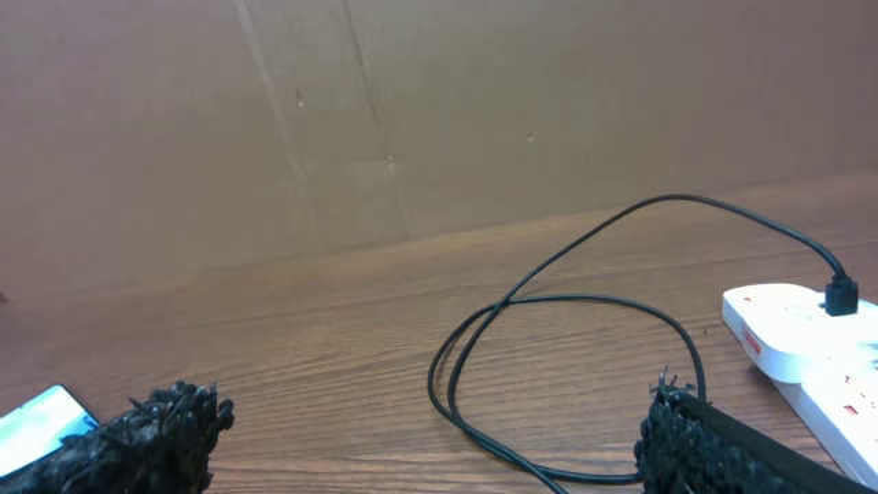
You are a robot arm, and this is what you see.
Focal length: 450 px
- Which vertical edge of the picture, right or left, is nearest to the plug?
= right
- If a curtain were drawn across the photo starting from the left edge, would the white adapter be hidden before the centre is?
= no
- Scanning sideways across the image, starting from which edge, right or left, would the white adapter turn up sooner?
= right
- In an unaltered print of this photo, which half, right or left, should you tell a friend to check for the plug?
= right
